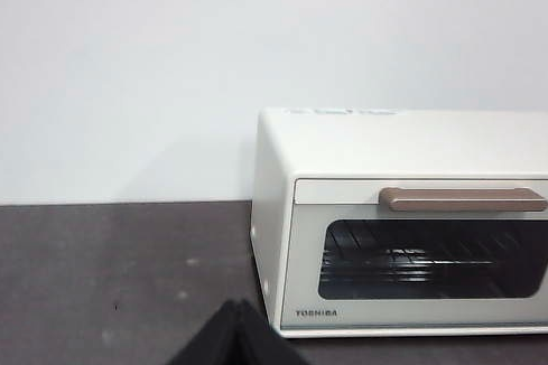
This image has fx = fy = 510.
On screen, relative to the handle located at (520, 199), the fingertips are lower.
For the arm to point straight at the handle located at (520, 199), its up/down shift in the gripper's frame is 64 millimetres down.
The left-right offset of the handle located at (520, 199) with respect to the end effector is 232 millimetres to the right.
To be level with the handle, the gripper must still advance 291 millimetres.
